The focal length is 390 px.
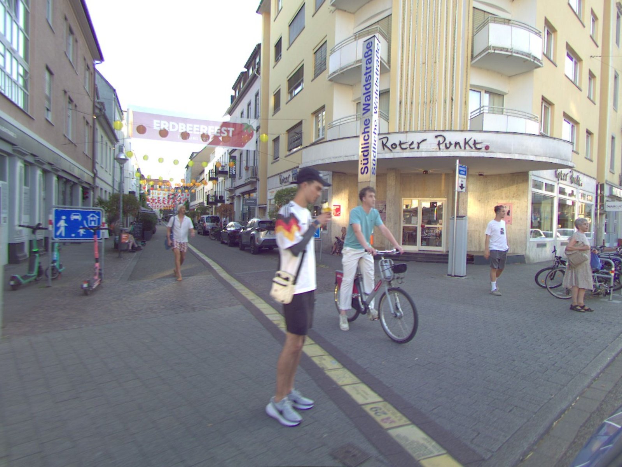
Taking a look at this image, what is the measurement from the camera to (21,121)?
1111cm

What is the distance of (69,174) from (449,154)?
16.6 m

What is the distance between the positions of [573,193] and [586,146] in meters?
3.01

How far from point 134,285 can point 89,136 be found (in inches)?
782

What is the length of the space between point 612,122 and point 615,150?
105 inches

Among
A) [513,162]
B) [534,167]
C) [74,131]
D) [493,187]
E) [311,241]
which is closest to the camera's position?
[311,241]

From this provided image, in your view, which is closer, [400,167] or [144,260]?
[144,260]

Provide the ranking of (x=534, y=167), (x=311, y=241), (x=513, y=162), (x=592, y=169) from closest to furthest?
1. (x=311, y=241)
2. (x=513, y=162)
3. (x=534, y=167)
4. (x=592, y=169)

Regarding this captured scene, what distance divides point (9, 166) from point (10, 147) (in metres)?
0.55

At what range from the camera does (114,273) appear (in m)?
9.32

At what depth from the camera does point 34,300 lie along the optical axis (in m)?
6.12

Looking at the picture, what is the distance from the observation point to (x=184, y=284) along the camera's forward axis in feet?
26.3

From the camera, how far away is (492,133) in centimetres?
1260

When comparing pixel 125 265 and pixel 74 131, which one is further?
pixel 74 131

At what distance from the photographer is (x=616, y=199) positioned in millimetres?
24402

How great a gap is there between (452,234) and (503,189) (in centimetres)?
663

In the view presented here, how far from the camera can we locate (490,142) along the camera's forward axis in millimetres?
12564

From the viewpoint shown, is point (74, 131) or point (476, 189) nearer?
point (476, 189)

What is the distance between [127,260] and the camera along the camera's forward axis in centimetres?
1210

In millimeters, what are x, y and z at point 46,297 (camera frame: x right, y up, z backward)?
(-4343, -1012, -6307)

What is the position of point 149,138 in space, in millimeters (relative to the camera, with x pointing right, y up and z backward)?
(-7401, 4197, -17548)

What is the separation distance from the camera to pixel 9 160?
1082 cm

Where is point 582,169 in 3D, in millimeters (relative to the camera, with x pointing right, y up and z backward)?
(14106, 3189, -20186)
